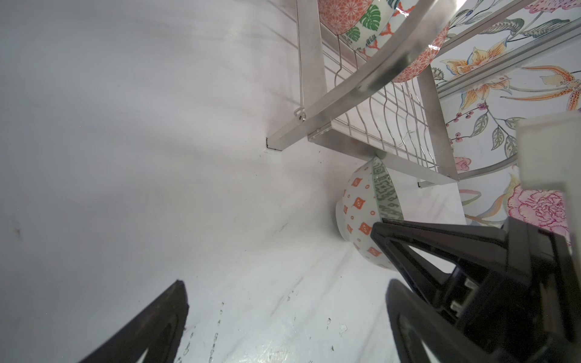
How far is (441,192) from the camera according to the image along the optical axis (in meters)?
0.518

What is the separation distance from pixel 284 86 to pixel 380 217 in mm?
177

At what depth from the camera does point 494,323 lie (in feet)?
0.379

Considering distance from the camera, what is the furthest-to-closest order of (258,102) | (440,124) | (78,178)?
1. (440,124)
2. (258,102)
3. (78,178)

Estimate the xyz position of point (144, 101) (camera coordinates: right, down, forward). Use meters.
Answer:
(-0.109, -0.053, 0.154)

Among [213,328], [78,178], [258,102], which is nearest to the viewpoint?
[78,178]

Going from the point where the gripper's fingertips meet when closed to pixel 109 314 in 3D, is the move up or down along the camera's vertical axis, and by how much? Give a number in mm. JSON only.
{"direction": "down", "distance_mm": 25}

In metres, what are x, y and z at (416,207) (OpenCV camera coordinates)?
(0.260, 0.059, 0.413)

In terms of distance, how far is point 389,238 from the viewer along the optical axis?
0.553 feet

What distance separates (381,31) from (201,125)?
0.807 ft

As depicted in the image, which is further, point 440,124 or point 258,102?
point 440,124

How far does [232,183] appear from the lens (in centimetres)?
18.3

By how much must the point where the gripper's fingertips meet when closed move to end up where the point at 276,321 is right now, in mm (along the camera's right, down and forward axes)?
(-10, 70, 86)

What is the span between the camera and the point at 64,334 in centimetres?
10.8

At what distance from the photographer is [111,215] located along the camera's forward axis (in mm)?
129

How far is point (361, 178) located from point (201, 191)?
0.149 metres

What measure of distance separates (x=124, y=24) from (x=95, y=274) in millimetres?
169

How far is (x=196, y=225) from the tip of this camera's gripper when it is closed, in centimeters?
9.6

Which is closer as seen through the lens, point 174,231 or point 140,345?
point 140,345

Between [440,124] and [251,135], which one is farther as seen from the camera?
[440,124]

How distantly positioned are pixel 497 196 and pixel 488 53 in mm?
404

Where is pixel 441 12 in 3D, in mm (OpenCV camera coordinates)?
(78, -78, 104)

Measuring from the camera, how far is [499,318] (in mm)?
114

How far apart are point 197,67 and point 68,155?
114 millimetres

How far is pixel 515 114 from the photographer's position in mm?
604

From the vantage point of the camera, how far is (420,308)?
0.074 meters

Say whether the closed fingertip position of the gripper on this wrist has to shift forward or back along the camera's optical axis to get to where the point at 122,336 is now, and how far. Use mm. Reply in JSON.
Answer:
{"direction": "back", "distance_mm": 30}
